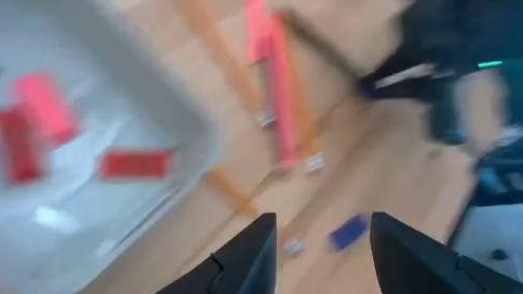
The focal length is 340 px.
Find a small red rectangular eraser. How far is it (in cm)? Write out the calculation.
Pixel: (20, 157)
Edge pixels: (7, 109), (27, 182)
Span in the image = √((27 − 7)² + (182 − 109)²) = 76 px
Real span ≈ 5.1 cm
Depth = focal length × real span / span in the image = 340 × 5.1 / 76 = 22.8 cm
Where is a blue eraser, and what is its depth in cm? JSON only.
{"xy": [347, 235], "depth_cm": 36.3}
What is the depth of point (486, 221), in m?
1.908
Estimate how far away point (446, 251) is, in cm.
7.7
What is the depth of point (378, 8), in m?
0.460
